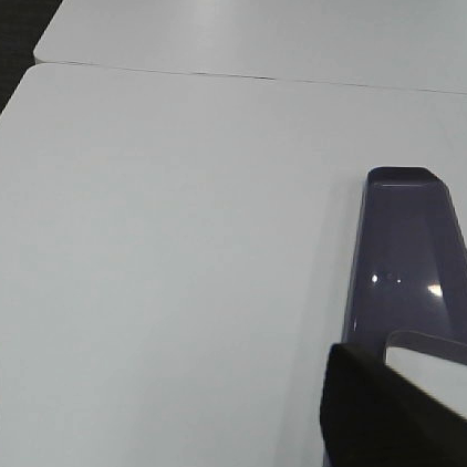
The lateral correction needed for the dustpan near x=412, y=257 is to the right.
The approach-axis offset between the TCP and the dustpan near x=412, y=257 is 31.6 cm.
